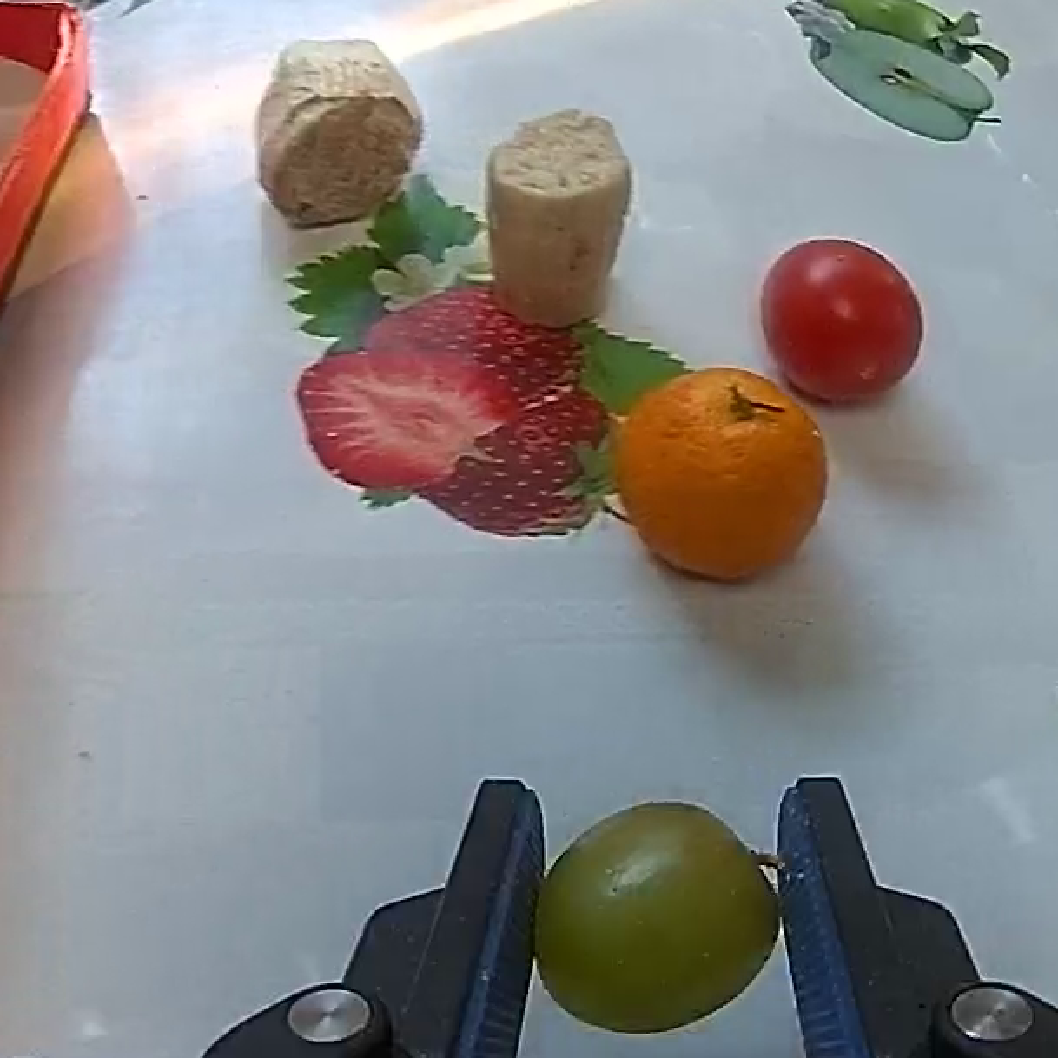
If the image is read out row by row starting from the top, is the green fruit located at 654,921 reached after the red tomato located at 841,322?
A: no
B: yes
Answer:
B
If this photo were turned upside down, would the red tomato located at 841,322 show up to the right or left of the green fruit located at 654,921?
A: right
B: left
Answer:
B
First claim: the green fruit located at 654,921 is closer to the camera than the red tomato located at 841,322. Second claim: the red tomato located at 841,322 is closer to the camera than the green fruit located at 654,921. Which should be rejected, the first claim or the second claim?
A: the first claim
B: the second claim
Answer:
B
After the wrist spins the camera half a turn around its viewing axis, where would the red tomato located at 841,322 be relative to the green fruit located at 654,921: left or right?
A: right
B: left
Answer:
B
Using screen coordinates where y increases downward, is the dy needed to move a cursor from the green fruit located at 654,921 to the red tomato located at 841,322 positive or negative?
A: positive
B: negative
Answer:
B
